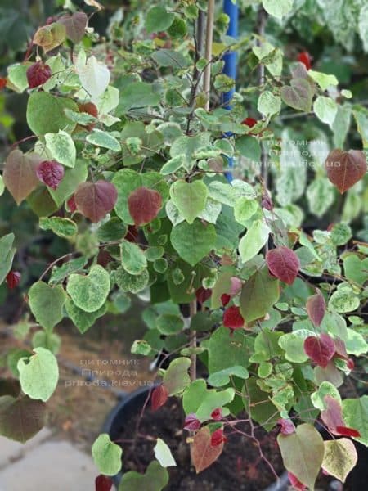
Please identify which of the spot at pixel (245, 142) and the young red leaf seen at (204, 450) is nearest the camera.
the young red leaf seen at (204, 450)

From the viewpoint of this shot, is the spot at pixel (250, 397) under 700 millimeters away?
nope

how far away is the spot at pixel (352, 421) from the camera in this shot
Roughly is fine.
149 centimeters

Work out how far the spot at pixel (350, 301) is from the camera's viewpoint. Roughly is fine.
160 centimeters

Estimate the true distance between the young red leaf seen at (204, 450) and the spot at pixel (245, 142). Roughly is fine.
58 centimeters

